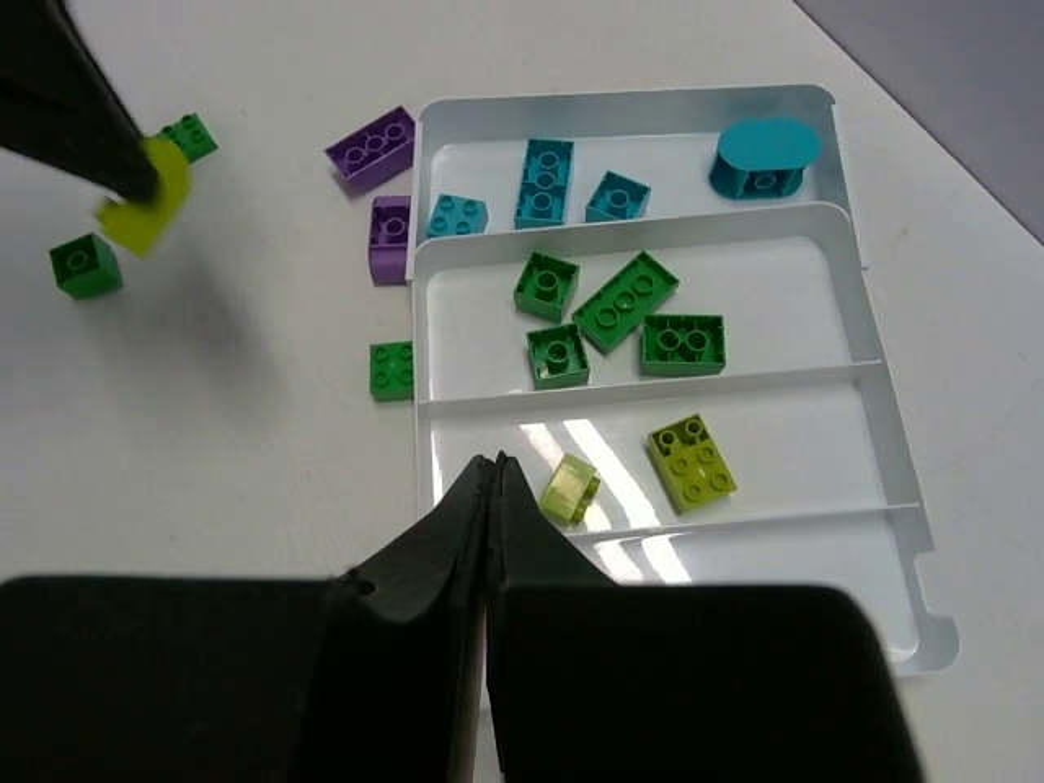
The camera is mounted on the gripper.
(1) Would pulling the small green brick located at x=85, y=265 toward the purple brick located at x=376, y=154 mean dragging it to the right in the image?
Solution: Yes
(2) Turned upside down by a half turn, would the image show the small green brick located at x=85, y=265 in its right half?
Solution: Yes
(3) Should I advise someone starting from the purple brick located at x=376, y=154 to search to the right in the image for the green lego located at x=614, y=310?
Solution: Yes
